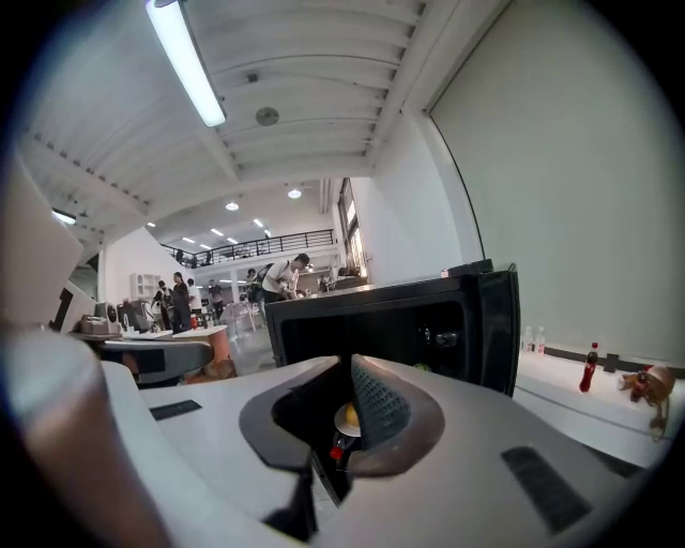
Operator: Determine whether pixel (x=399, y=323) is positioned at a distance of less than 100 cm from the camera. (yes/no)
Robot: Yes.
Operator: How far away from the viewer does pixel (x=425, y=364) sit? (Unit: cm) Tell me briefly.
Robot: About 49.7 cm.
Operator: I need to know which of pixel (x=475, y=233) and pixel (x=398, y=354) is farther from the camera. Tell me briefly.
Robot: I think pixel (x=475, y=233).
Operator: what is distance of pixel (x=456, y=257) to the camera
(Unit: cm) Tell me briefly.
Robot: Around 117.3 cm.
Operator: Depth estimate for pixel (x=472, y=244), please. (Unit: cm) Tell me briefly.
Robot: It's roughly 111.4 cm from the lens.
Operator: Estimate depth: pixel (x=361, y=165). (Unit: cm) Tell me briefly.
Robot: Looks like 232.1 cm.
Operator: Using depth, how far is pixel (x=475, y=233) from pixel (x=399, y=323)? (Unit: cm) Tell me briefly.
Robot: ~118.8 cm
